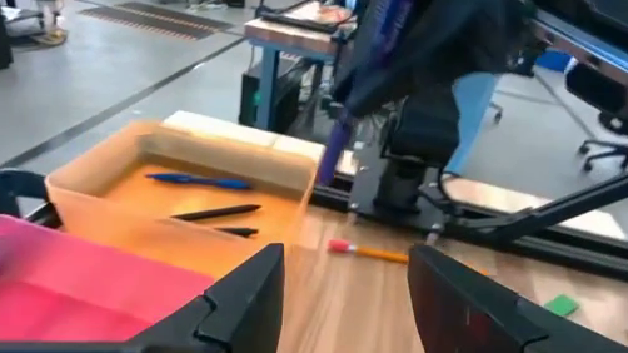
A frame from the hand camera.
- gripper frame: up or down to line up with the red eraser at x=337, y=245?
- down
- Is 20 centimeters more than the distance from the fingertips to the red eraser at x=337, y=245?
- no
